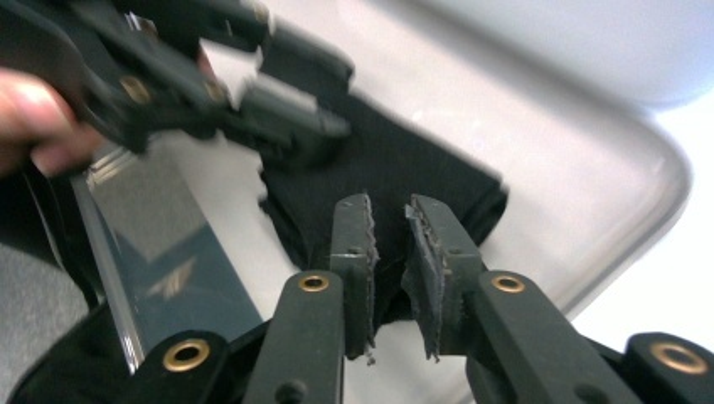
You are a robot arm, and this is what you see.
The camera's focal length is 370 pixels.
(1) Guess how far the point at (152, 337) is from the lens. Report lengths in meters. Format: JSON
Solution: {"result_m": 0.154}
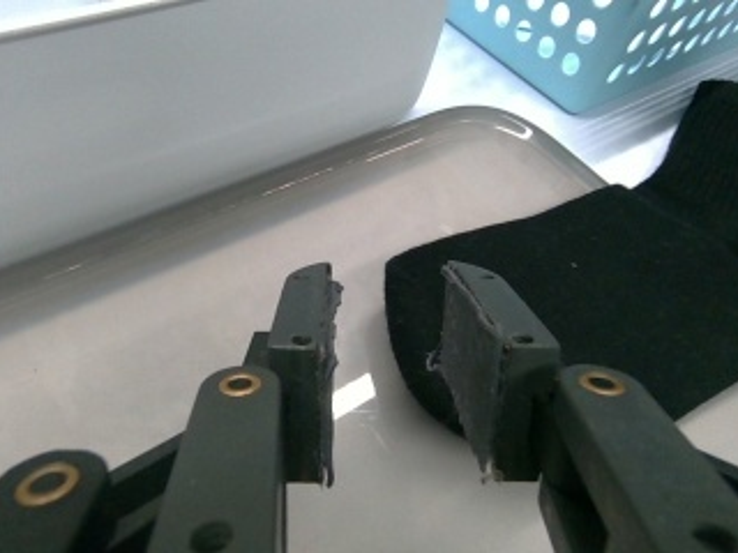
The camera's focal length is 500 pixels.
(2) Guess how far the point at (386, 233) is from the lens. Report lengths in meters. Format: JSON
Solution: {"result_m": 0.184}
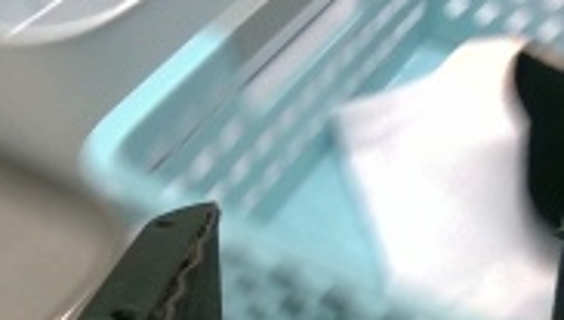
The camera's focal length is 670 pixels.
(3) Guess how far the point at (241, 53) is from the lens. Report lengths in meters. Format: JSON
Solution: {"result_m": 0.218}
